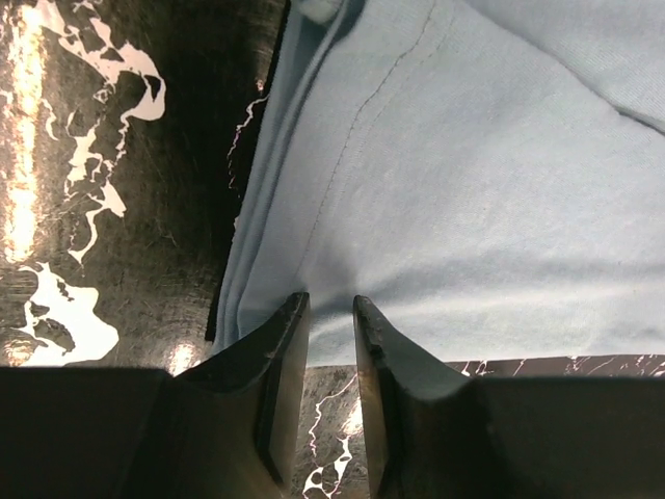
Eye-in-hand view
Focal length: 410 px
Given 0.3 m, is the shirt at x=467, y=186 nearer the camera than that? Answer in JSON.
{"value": true}
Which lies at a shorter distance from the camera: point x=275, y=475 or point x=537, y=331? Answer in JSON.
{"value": "point x=275, y=475"}
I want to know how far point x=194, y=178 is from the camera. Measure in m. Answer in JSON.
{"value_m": 0.114}
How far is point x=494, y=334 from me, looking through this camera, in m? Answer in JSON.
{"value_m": 0.213}
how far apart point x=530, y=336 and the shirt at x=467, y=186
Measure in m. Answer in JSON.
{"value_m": 0.119}
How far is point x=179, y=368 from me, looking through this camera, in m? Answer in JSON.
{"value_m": 0.150}
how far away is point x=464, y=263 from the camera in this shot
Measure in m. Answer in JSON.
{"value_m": 0.176}
